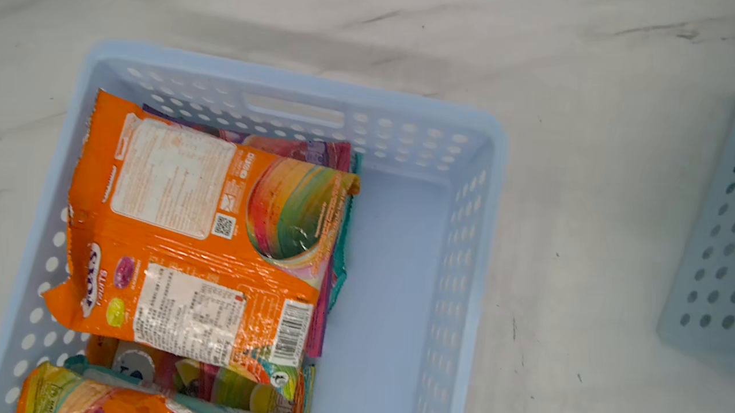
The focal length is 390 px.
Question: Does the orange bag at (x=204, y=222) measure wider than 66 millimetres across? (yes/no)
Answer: yes

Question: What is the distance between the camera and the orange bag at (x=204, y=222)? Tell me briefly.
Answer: In this image, the depth of the orange bag at (x=204, y=222) is roughly 23.2 centimetres.

